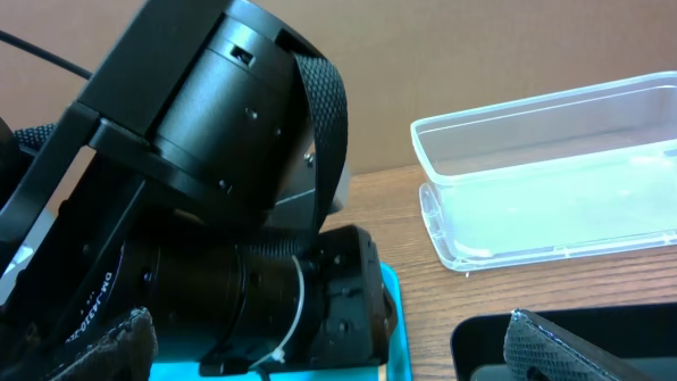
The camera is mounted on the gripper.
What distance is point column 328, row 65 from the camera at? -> I'd estimate 5 inches.
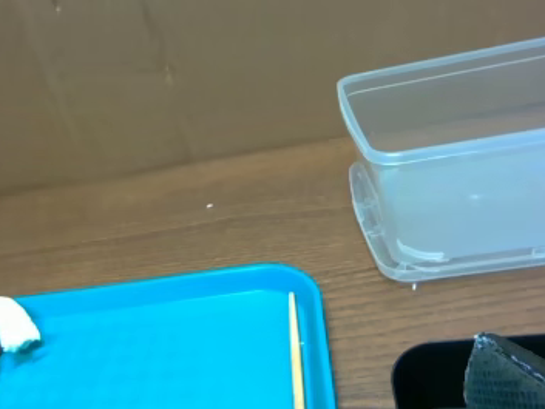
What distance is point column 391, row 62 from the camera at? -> I'd estimate 23 inches.
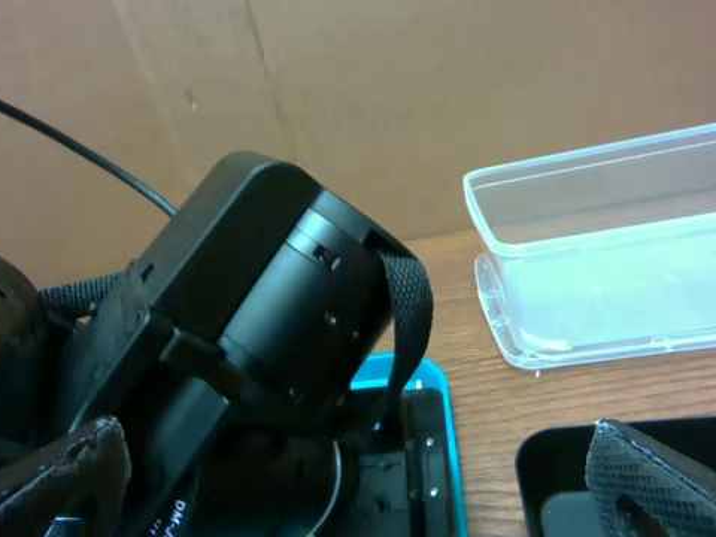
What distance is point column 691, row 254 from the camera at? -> I'd estimate 12 inches.
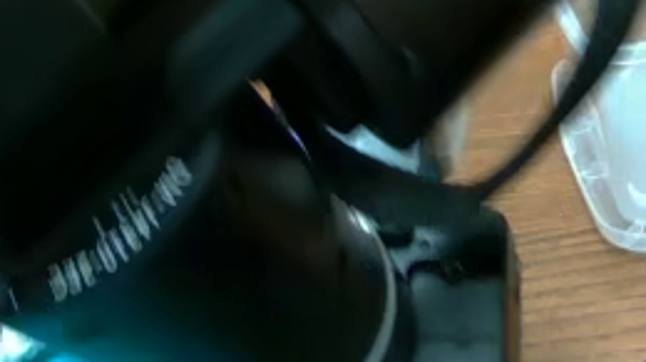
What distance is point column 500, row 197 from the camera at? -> I'd estimate 17 inches.
